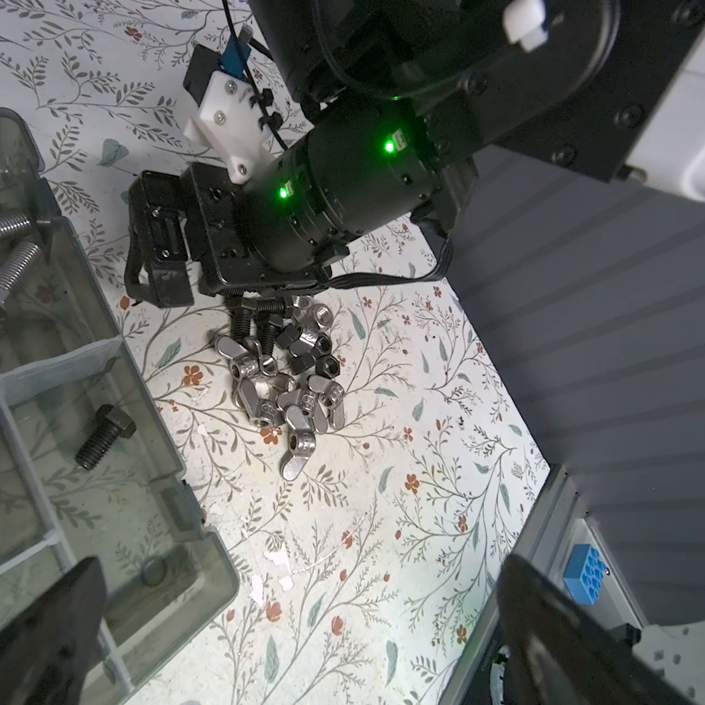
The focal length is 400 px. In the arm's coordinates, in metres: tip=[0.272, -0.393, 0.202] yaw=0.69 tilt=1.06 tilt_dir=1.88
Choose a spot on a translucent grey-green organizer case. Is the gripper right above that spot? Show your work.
Translucent grey-green organizer case: at (151, 423)
Where the gripper would land: (122, 578)
Error right in the picture ≈ -0.007 m (measured parallel to the ground, though from here the point appears right of the landing spot)
Error up in the picture ≈ 0.075 m
Picture right, in the arm's axes = (cos(yaw), sin(yaw)) = (cos(0.69), sin(0.69)) = (0.771, 0.637)
Picture up, in the arm's axes = (-sin(yaw), cos(yaw)) = (-0.637, 0.771)
Move = error right × picture right + error up × picture up = -0.007 × (0.771, 0.637) + 0.075 × (-0.637, 0.771) = (-0.053, 0.053) m
Target = tip + move = (0.272, -0.393) + (-0.053, 0.053) = (0.219, -0.340) m
Distance to move = √((-0.053)² + 0.053²) = 0.075 m
Lined up (within 0.02 m)? 0.075 ≥ 0.02, so no
